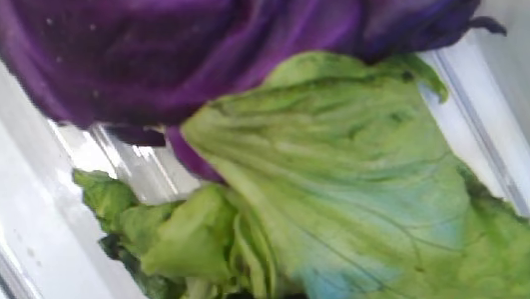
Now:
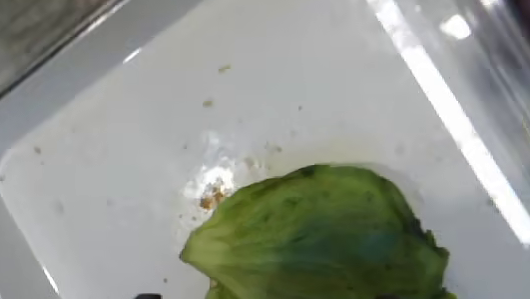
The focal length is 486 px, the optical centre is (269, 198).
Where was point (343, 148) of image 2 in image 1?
out of view
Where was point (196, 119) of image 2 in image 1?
out of view
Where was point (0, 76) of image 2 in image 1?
out of view
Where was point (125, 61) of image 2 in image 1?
out of view
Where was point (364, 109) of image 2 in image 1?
out of view
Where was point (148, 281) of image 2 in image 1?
out of view
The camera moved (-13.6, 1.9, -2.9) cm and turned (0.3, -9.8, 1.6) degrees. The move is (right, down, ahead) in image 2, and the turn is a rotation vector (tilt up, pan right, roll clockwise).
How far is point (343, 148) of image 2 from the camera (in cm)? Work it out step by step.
Same point in image 1: out of view, so can't triangulate
Estimated depth ≈ 20.4 cm
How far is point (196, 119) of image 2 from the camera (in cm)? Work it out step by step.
Same point in image 1: out of view, so can't triangulate
Estimated depth ≈ 21.7 cm
